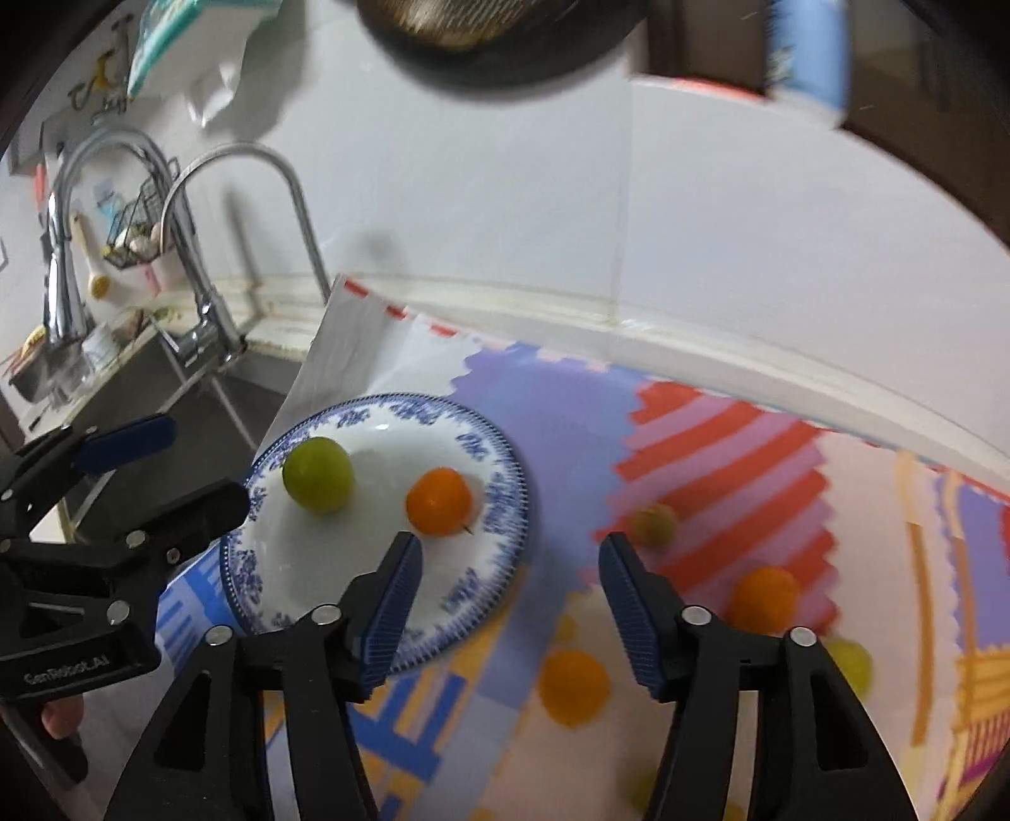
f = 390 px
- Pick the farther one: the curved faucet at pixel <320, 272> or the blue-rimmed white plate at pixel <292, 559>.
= curved faucet
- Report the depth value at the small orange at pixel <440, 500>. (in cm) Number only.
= 21.2
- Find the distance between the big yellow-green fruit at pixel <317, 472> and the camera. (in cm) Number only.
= 22.0
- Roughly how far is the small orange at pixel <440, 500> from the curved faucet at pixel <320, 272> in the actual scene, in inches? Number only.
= 8.5
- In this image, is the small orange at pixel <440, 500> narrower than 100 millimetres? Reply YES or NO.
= YES
